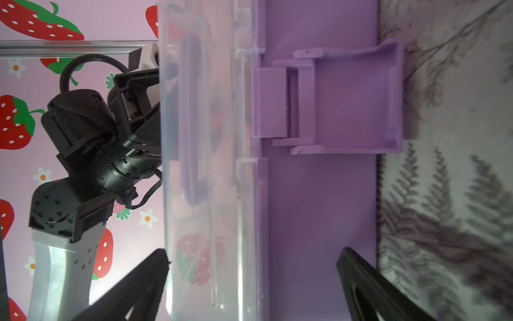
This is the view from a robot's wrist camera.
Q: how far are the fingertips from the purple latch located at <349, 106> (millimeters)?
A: 91 millimeters.
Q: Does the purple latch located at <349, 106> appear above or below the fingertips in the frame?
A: Above.
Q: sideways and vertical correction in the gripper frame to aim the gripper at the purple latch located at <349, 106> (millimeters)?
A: 51 millimeters right and 67 millimeters up.
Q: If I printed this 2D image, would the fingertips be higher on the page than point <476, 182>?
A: No.
